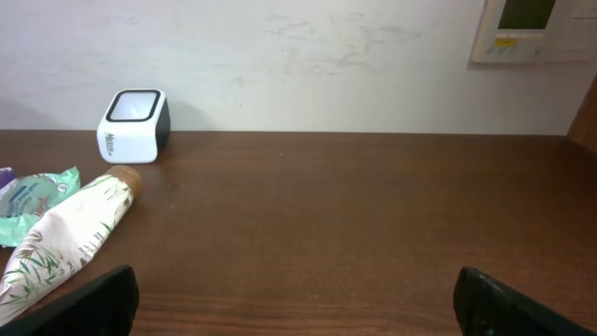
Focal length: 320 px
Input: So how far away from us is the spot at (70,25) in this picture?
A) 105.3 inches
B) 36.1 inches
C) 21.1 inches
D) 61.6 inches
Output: C
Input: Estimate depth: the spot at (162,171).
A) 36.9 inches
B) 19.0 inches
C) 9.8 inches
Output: B
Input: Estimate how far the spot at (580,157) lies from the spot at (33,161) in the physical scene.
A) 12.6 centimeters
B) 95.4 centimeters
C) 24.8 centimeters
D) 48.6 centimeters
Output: B
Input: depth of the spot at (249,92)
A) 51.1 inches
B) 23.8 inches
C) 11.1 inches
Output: B
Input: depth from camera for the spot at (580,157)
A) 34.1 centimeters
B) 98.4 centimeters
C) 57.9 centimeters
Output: C
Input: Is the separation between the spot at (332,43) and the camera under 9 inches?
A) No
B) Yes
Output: A
